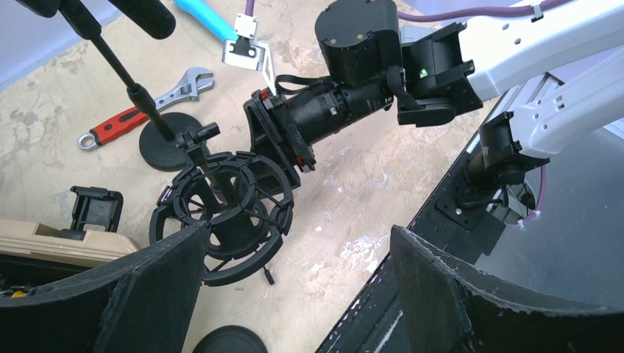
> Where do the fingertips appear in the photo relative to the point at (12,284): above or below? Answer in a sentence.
The fingertips appear above the point at (12,284) in the photo.
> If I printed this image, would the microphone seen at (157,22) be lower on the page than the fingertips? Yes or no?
No.
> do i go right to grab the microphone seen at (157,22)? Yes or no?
no
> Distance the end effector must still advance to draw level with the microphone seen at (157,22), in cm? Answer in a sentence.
Measured along the approach axis, the fingertips are short of the microphone seen at (157,22) by 30.1 cm.
